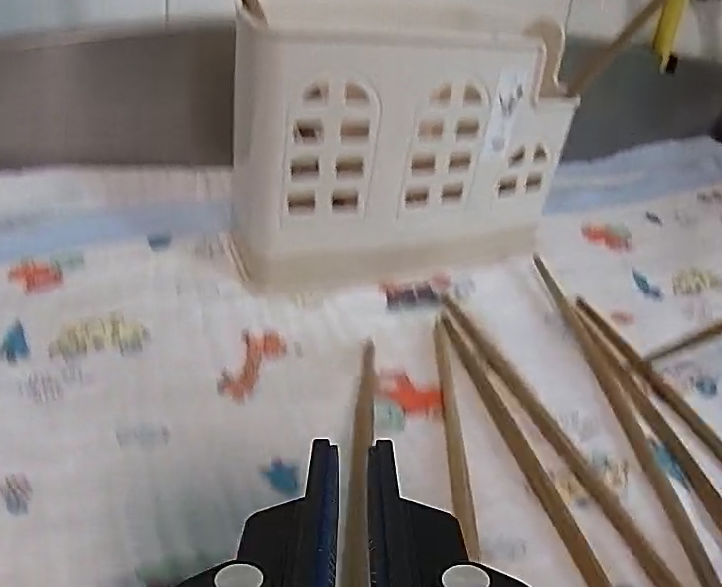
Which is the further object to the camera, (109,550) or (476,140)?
(476,140)

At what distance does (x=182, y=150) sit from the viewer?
391 mm

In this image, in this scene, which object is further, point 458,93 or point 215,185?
point 215,185

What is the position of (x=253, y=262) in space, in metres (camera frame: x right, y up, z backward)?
(-0.057, 0.017, -0.322)

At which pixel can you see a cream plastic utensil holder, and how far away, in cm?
[399, 158], 30.1 cm

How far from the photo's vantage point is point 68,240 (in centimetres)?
33.7

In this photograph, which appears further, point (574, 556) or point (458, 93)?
point (458, 93)

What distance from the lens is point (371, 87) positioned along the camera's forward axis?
0.885ft

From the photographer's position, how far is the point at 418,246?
34.3 cm

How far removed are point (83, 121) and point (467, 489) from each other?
0.311 meters

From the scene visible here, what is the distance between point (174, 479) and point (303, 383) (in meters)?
0.077

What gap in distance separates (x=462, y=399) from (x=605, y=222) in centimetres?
24.1

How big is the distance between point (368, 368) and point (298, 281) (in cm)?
6.9

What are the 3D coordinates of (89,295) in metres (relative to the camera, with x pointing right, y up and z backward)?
(-0.143, -0.001, -0.302)

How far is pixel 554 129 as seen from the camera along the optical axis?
337mm

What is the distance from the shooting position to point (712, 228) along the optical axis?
1.517ft

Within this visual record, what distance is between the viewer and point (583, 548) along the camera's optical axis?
214 mm

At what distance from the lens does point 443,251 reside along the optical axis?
0.351 meters

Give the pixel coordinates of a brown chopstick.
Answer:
(357,535)
